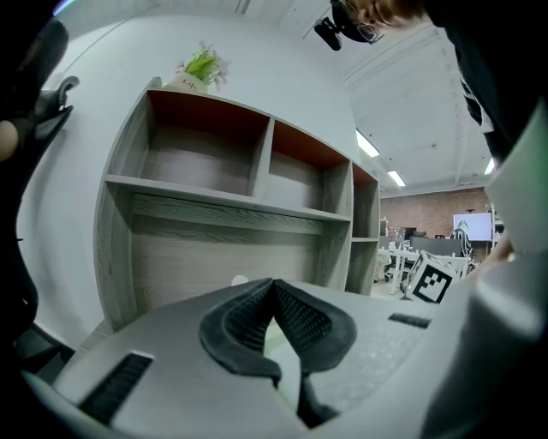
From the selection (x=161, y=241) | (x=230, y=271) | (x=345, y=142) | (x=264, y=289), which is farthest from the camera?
(x=345, y=142)

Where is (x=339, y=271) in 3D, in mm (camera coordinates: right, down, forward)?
(227, 180, 396)

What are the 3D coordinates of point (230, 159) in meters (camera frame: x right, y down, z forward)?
(-0.124, -0.173, 0.350)

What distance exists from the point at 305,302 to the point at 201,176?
0.366 metres

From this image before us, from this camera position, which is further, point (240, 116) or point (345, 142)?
point (345, 142)

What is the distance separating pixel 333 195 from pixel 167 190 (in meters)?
0.494

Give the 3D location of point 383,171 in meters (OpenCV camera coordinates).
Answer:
(3.245, -1.411, 3.004)

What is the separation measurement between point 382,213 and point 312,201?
5.268 metres

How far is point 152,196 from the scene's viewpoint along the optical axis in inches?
9.76

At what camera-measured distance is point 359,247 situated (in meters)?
0.567

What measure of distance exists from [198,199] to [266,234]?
21.9cm

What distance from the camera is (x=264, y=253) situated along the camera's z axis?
0.394 meters

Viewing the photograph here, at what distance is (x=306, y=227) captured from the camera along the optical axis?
1.489 ft

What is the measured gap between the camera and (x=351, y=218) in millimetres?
381

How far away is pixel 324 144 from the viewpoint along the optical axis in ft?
1.117

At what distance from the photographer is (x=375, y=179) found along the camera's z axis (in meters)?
0.493

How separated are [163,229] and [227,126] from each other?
317 millimetres

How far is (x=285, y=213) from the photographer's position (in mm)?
356

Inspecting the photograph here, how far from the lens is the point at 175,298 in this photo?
0.897 feet

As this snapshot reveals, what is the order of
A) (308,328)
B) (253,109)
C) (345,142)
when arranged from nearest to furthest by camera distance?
(308,328) < (253,109) < (345,142)

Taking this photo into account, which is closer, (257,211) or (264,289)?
(264,289)

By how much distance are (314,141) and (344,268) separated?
1.344ft

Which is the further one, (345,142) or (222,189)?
(345,142)
